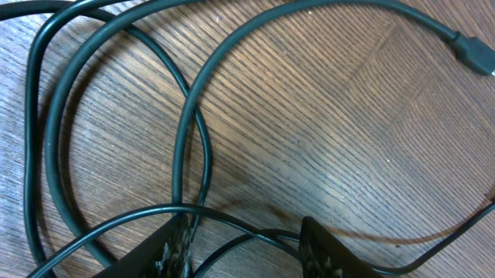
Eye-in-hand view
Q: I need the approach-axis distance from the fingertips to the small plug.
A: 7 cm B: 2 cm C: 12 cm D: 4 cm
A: A
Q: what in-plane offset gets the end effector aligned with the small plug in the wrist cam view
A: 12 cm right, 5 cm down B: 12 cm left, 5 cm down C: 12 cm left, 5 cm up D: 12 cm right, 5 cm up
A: D
